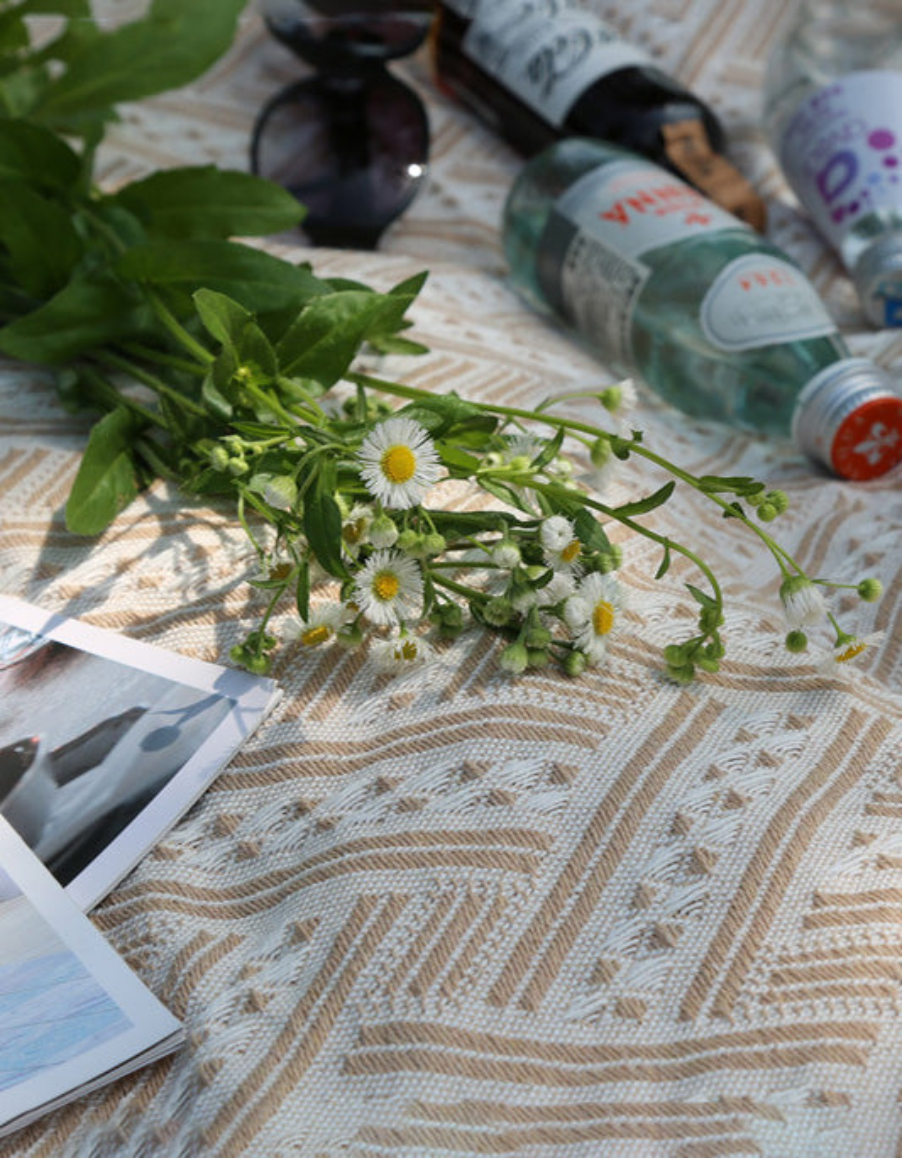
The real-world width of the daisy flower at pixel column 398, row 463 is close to 23 mm.
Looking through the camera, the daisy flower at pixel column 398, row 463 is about 477 mm away.
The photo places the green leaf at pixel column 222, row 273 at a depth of 573 mm.
